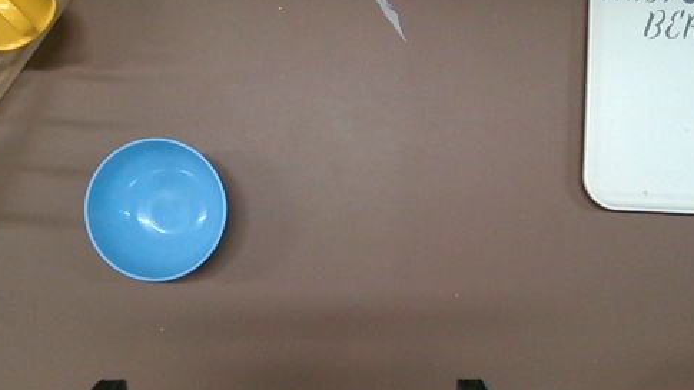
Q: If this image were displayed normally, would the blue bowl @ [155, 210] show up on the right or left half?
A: left
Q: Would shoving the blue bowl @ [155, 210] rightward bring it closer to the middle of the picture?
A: yes
